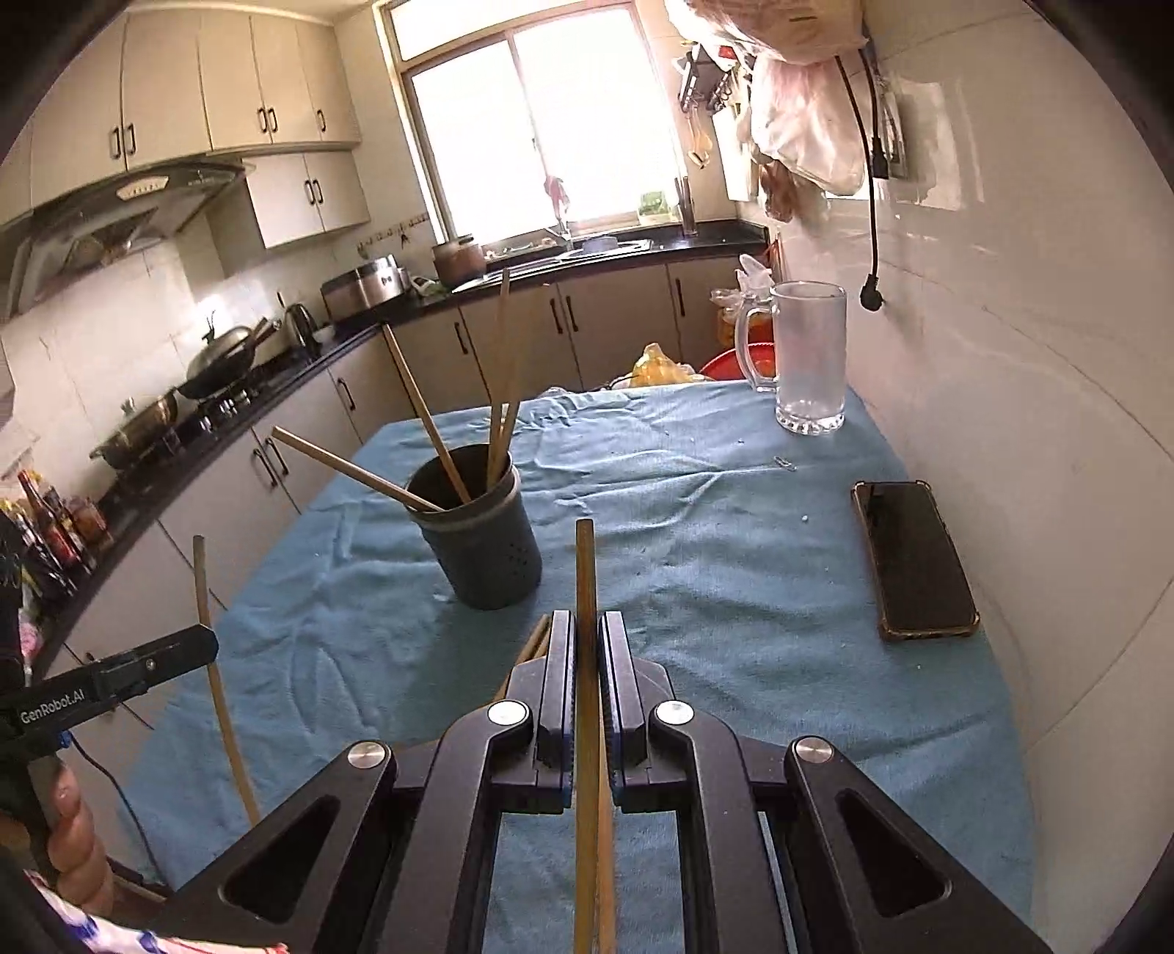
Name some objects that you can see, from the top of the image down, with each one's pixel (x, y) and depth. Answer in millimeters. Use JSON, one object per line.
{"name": "brown cooking pot", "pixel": [461, 260], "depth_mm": 1658}
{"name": "white plastic bag", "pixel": [753, 277], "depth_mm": 1019}
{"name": "silver rice cooker", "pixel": [378, 281], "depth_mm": 1460}
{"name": "black electric kettle", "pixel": [302, 324], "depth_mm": 1554}
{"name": "clear glass mug", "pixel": [808, 387], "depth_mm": 404}
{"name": "dark gray plastic cup", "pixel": [486, 547], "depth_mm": 294}
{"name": "black smartphone", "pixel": [924, 591], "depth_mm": 237}

